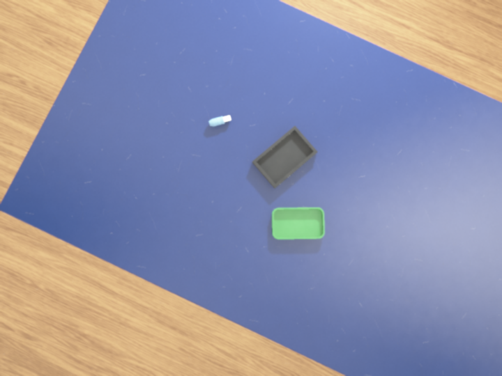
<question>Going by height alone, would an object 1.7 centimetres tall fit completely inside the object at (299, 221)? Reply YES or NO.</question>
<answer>NO</answer>
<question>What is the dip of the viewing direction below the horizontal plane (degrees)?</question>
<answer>84°</answer>
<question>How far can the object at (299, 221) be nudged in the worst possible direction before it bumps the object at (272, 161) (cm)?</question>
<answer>3.3 centimetres</answer>
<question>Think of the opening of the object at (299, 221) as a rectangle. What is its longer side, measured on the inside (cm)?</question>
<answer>8.2 centimetres</answer>
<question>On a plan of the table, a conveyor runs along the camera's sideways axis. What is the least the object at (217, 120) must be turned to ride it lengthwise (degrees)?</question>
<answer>15°</answer>
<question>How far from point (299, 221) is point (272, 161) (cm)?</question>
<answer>11.1 centimetres</answer>
